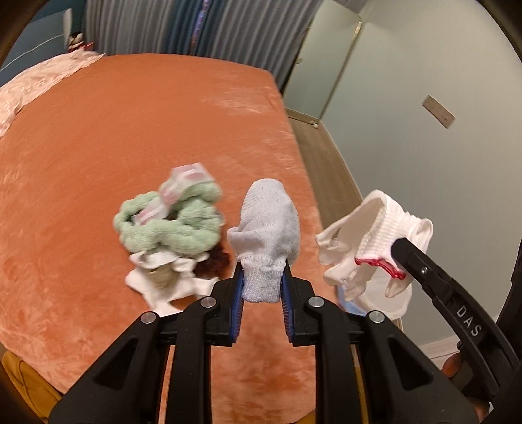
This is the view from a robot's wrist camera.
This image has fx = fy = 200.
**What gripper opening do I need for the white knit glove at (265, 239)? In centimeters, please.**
3.9 cm.

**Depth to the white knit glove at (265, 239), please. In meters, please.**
0.096 m.

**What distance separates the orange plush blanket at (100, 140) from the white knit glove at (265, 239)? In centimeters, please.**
56.9 cm.

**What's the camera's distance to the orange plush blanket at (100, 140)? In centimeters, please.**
38.9 cm.

